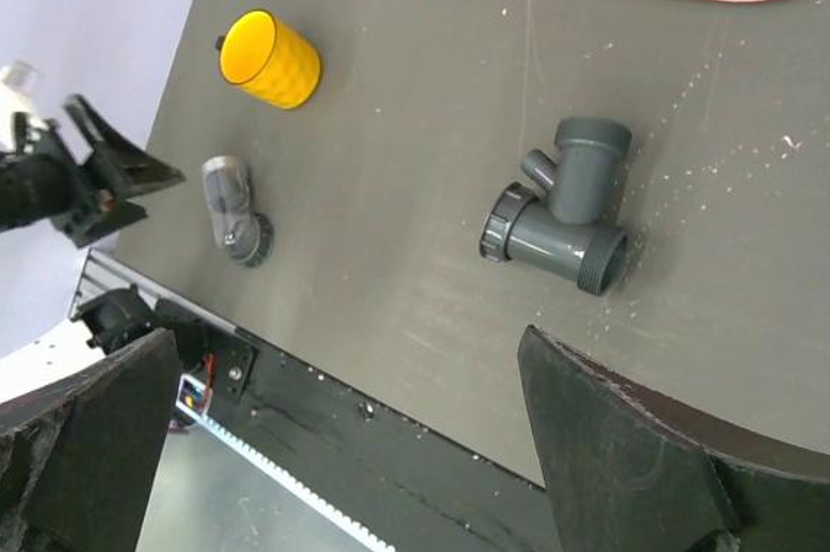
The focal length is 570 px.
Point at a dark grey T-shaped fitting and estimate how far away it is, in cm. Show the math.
Pixel: (563, 238)
Edges: (545, 268), (597, 117)
Size in pixels = sqrt((597 - 545)^2 + (268 - 117)^2) = 160 px
Real size: about 12.2 cm
Distance = focal length * real size / size in pixels = 570 * 12.2 / 160 = 43.5 cm
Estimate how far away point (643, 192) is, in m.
0.458
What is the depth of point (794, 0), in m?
0.418
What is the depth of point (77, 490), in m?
0.094
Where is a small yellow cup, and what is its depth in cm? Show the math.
Pixel: (266, 60)
Edges: (228, 32), (311, 94)
Size in pixels = sqrt((311 - 228)^2 + (94 - 32)^2) = 104 px
Real size: about 11.6 cm
Distance = focal length * real size / size in pixels = 570 * 11.6 / 104 = 63.6 cm
